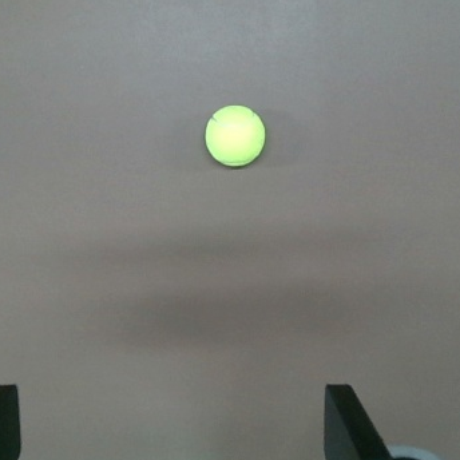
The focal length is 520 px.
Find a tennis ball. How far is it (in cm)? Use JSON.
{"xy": [236, 135], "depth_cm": 55.8}
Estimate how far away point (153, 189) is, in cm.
60.2
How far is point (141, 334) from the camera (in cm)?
62.7
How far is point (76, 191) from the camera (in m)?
0.605
